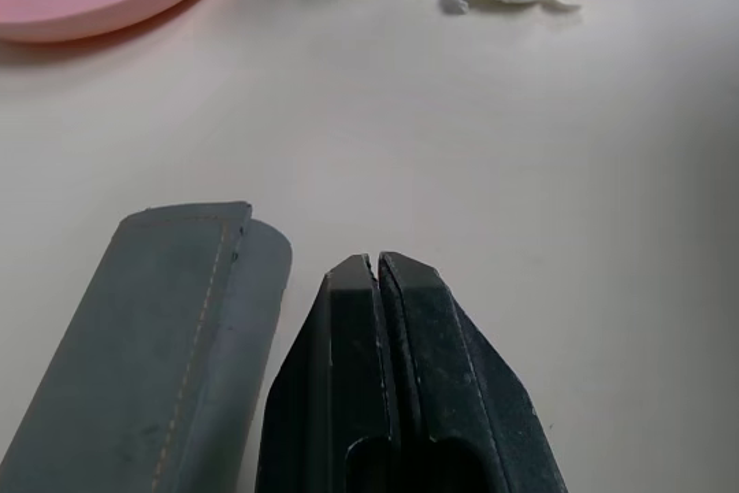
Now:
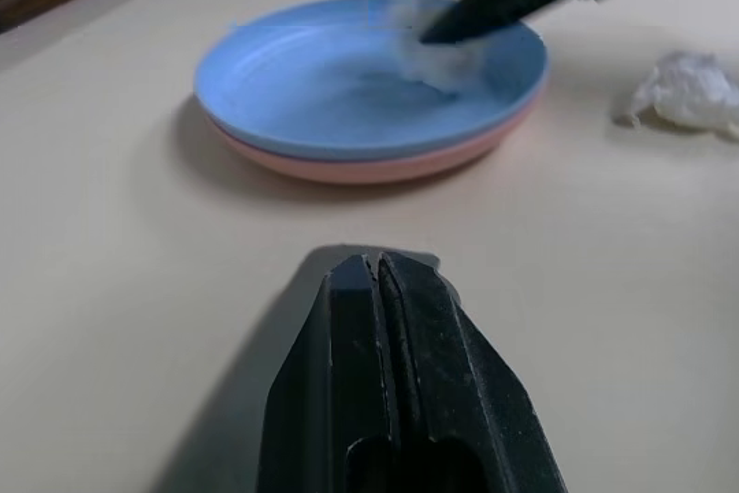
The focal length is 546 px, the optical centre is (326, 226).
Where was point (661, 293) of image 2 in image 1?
[502, 186]
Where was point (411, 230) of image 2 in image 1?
[245, 173]
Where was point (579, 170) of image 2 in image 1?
[413, 70]
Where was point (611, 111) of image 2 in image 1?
[441, 1]
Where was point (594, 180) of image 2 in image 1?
[429, 77]
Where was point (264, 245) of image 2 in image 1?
[87, 225]
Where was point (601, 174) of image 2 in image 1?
[435, 70]
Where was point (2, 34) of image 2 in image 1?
out of view
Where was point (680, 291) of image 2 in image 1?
[520, 179]
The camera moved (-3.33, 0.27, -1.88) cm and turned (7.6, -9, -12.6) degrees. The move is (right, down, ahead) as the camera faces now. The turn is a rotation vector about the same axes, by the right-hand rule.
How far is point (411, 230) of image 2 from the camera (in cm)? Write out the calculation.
In image 1: (245, 173)
Lens distortion: small
With the camera's turn undone = (245, 173) rotated by (-7.6, 9, 12.6) degrees = (336, 239)
Parallax in x = 336 - 411 = -75 px
Pixels from centre = 336 - 326 = 10 px
Depth = (focal length * move right - pixels from centre * move ahead) / parallax = (546 * (-3.33) - 10 * (-1.88)) / (-75) = (-1818.18 - (-18.8)) / (-75) = -1799.38 / (-75) = 24.0 cm
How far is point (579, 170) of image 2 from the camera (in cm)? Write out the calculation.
In image 1: (413, 70)
Lens distortion: small
With the camera's turn undone = (413, 70) rotated by (-7.6, 9, 12.6) degrees = (525, 173)
Parallax in x = 525 - 579 = -54 px
Pixels from centre = 525 - 326 = 199 px
Depth = (focal length * move right - pixels from centre * move ahead) / parallax = (546 * (-3.33) - 199 * (-1.88)) / (-54) = (-1818.18 - (-374.12)) / (-54) = -1444.06 / (-54) = 26.7 cm
